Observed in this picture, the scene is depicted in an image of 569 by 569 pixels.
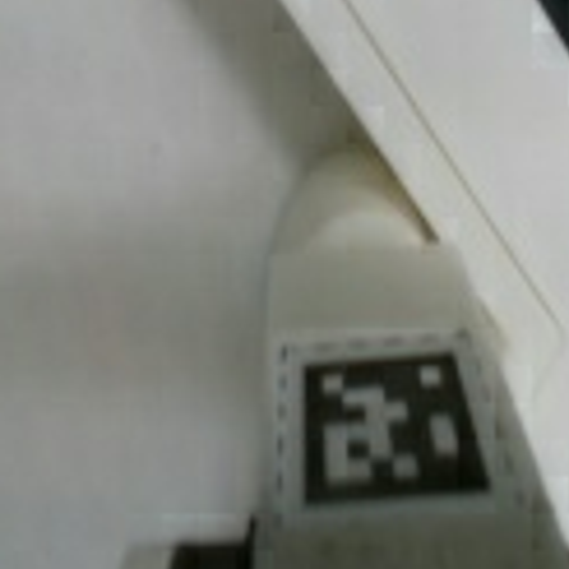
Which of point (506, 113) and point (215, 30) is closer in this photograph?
point (506, 113)

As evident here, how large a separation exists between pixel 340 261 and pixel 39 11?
7.1cm

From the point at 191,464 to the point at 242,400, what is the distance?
0.044ft

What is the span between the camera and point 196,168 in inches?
5.74

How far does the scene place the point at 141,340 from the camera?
0.15m

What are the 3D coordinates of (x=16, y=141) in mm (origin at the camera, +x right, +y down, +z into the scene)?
(-51, -16, 145)

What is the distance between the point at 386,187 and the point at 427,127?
1.2cm

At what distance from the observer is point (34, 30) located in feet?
0.46

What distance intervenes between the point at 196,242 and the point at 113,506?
0.04m

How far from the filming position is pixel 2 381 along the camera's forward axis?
6.05 inches

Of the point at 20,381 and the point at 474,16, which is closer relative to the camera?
the point at 474,16

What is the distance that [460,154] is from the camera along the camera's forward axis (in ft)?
0.40

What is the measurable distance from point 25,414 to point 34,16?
0.149 feet

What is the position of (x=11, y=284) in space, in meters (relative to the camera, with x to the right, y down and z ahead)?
(-0.053, 0.000, 0.150)

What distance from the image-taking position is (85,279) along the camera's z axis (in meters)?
0.15

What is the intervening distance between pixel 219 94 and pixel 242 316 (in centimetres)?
2.6

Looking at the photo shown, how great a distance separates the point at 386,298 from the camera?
9.7 centimetres

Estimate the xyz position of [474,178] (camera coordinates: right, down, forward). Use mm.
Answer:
(32, -10, 122)

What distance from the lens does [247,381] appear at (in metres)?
0.15

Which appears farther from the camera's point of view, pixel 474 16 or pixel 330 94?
pixel 330 94

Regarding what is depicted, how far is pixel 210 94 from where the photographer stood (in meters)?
0.14
